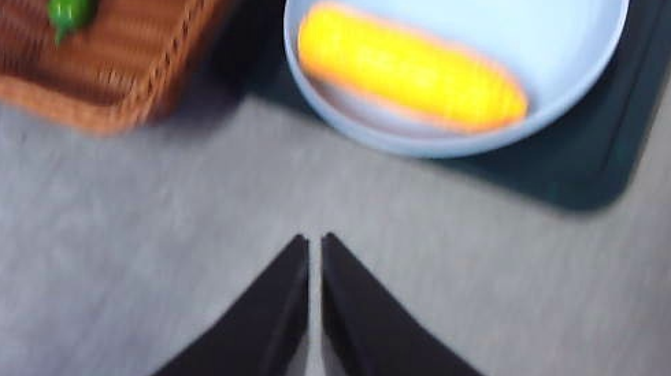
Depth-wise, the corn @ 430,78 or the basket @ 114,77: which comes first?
The corn

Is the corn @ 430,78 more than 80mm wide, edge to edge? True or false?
False

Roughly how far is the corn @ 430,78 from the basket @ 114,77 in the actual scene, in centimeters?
~22.9cm

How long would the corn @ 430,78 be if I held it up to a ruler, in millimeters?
~134mm

